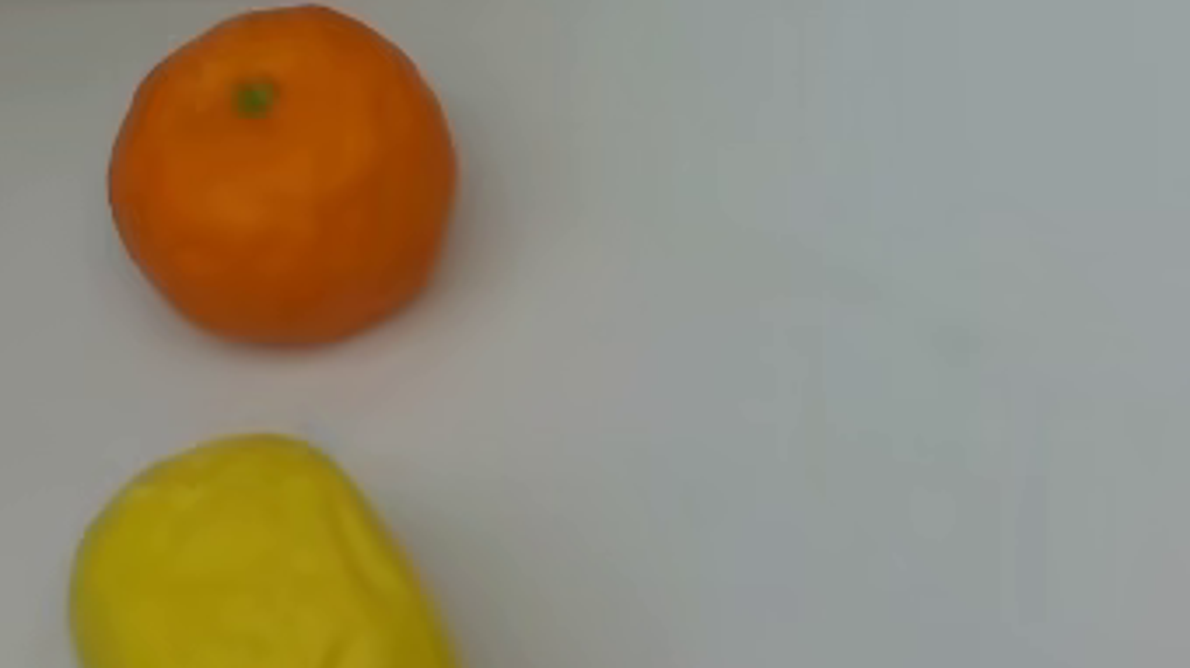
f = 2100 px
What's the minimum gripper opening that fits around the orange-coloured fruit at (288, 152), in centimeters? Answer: 6.9 cm
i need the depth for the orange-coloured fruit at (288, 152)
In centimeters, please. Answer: 41.7 cm
